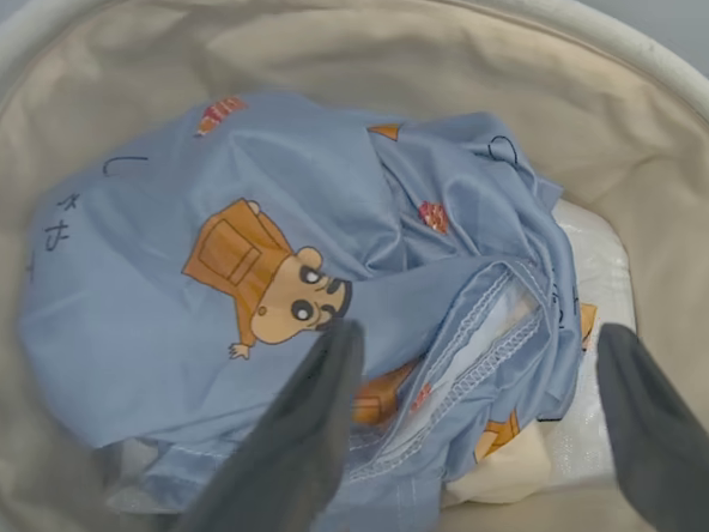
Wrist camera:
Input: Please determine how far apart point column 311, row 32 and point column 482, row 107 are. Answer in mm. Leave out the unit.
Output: 78
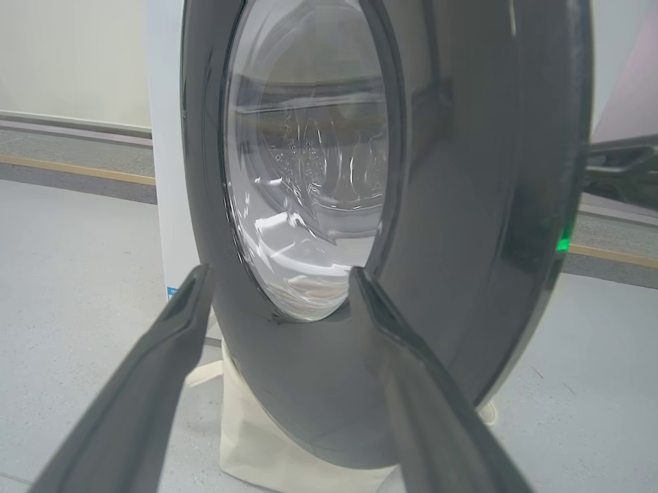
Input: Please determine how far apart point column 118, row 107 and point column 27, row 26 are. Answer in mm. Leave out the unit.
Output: 435
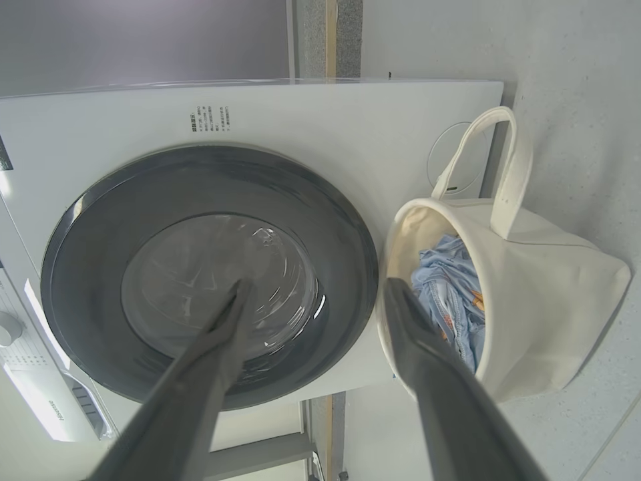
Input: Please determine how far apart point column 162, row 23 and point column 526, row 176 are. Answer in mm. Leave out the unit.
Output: 1325
